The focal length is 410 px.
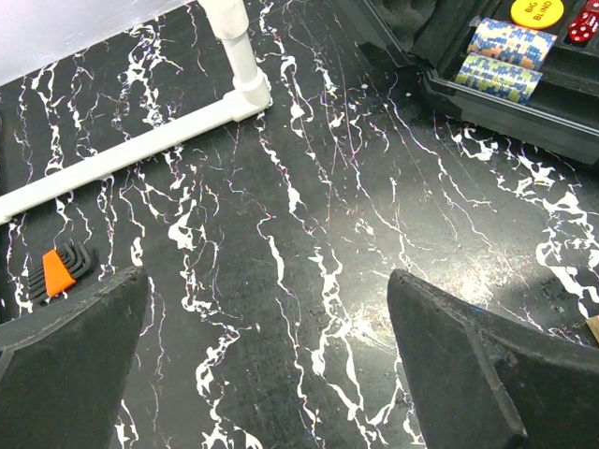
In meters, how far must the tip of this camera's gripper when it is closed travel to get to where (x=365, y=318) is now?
0.234

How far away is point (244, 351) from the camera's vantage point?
0.367 m

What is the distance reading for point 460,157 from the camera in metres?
0.406

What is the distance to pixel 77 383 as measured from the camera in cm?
9.3

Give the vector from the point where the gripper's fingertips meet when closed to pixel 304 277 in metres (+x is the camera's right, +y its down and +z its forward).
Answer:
(0.017, 0.031, 0.237)

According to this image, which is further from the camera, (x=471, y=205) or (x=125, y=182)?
(x=125, y=182)

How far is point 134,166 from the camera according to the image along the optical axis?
18.48 inches

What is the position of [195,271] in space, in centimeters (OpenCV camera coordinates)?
(-10.6, 4.8, 40.6)

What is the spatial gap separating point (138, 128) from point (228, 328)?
0.279 m

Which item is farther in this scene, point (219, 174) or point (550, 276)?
point (219, 174)

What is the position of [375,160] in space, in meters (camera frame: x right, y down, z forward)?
(0.077, -0.065, 0.421)

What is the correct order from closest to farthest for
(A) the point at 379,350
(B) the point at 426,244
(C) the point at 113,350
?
(C) the point at 113,350 < (A) the point at 379,350 < (B) the point at 426,244

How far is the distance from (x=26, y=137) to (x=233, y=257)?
357mm

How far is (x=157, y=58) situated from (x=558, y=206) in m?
0.496

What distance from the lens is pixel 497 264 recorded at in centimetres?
36.2

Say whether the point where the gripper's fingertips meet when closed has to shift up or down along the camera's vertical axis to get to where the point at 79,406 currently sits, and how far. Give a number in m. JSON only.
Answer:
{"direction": "down", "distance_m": 0.025}

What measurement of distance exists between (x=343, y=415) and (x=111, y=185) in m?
0.354

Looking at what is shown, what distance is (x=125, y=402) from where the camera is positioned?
36.6cm

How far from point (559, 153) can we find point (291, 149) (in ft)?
0.827

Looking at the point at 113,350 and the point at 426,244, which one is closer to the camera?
the point at 113,350

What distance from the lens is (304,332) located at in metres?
0.365

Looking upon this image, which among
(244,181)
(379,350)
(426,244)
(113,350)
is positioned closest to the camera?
(113,350)

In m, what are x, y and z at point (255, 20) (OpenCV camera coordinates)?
(-0.059, -0.268, 0.527)

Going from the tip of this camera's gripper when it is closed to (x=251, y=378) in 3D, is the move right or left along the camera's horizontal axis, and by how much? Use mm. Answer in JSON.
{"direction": "left", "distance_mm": 31}

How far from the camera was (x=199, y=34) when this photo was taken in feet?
1.762

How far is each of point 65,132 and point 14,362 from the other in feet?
1.742

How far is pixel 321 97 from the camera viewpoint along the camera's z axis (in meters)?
0.462
